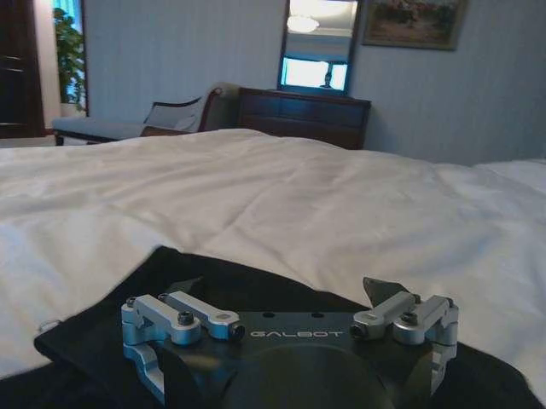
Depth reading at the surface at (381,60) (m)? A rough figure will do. approximately 3.1 meters
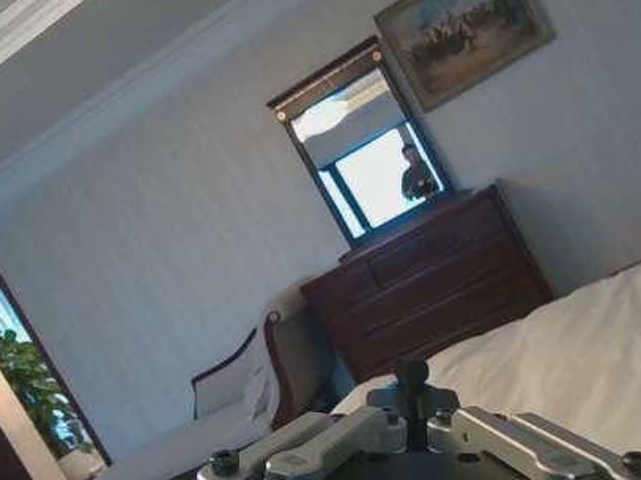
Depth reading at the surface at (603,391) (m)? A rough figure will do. approximately 0.9 meters
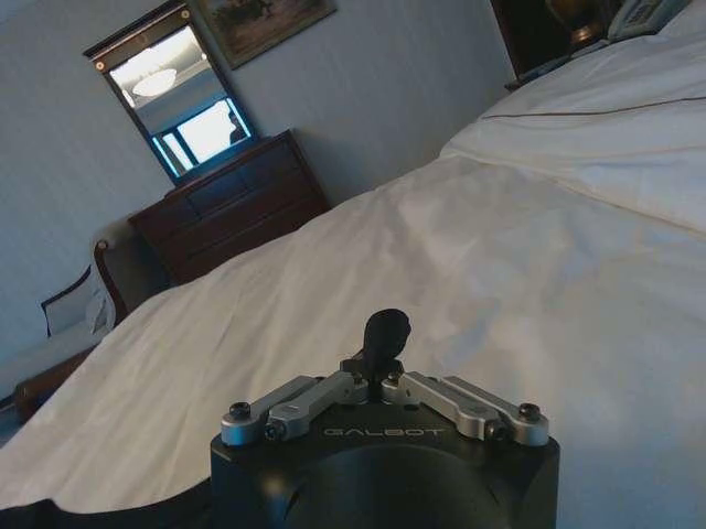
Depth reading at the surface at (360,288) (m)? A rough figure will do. approximately 0.7 meters
